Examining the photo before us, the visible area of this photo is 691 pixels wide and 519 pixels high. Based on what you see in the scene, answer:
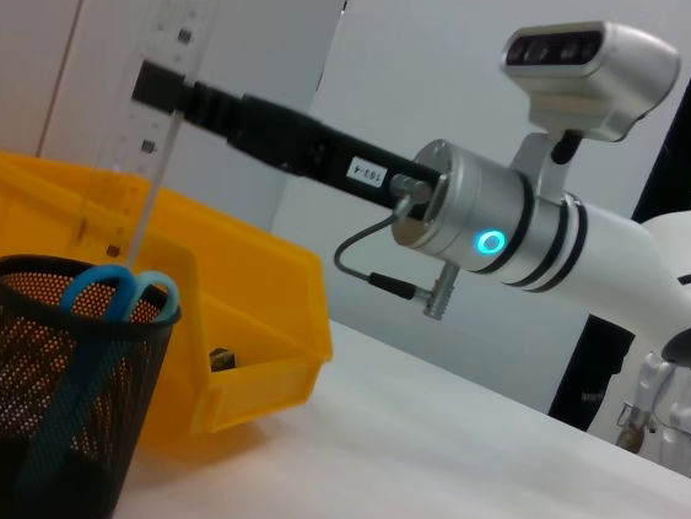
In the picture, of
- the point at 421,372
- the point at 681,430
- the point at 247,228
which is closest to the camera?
the point at 247,228

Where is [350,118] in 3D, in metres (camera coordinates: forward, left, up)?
(0.882, -0.006, 0.166)

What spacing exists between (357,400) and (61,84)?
332 millimetres

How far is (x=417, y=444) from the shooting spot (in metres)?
0.573

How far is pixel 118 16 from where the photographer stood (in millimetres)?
549

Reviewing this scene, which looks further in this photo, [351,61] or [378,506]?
[351,61]

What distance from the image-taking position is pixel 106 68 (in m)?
0.559

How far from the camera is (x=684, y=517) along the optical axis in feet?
2.042

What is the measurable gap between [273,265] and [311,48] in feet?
1.297

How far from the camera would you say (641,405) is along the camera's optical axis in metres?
2.298

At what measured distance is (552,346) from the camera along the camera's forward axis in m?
0.878

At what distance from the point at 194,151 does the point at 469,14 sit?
35.8cm

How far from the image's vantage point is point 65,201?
0.432 meters

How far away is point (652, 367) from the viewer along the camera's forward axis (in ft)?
7.327

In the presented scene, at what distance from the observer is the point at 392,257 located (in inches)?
35.09

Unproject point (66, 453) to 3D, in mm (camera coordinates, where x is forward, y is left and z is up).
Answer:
(309, 115, -80)

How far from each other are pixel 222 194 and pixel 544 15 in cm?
40.3

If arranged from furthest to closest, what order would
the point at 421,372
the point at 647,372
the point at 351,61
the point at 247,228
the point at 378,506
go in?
the point at 647,372, the point at 351,61, the point at 421,372, the point at 247,228, the point at 378,506

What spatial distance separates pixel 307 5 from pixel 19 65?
376 millimetres

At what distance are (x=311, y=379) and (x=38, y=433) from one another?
0.724 ft

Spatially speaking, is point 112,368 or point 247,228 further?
point 247,228

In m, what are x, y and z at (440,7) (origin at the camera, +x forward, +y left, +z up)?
(0.851, -0.106, 0.283)

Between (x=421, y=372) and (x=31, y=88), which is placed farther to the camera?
(x=421, y=372)
